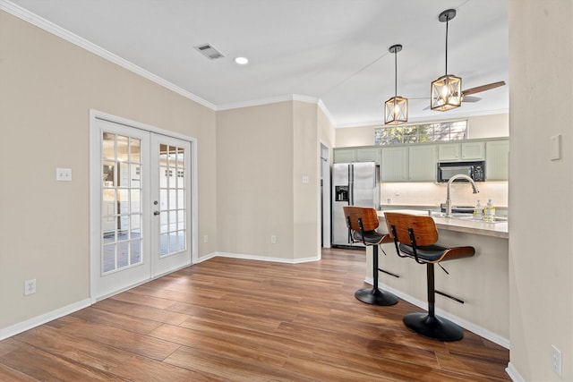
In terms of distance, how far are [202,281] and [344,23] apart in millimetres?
3418

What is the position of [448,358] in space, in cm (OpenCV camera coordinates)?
(114, 118, 186)

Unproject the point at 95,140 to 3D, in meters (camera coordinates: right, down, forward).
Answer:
(-2.09, -0.56, 2.89)

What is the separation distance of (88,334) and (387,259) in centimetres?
307

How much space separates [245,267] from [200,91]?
113 inches

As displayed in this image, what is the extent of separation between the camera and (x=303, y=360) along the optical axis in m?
1.87

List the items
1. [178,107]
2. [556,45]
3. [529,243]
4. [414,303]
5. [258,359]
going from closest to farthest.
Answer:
[556,45]
[529,243]
[258,359]
[414,303]
[178,107]

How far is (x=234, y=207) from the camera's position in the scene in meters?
4.76

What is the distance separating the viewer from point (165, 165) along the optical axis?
12.8 feet

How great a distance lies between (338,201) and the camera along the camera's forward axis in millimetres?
5531

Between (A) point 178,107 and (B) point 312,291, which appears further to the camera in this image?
(A) point 178,107

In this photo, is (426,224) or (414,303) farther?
(414,303)

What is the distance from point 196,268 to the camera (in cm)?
409

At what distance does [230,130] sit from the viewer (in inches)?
189

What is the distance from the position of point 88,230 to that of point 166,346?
5.28 ft

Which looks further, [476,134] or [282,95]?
[476,134]

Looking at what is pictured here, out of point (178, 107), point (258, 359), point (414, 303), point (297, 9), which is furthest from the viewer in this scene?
point (178, 107)

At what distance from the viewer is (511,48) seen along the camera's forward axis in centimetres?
171

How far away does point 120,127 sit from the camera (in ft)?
10.6

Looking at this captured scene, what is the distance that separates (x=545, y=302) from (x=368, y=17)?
8.20ft

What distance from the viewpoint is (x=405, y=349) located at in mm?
1976

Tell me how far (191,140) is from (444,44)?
366cm

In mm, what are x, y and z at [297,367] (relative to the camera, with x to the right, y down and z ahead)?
(76, 1201, 1796)
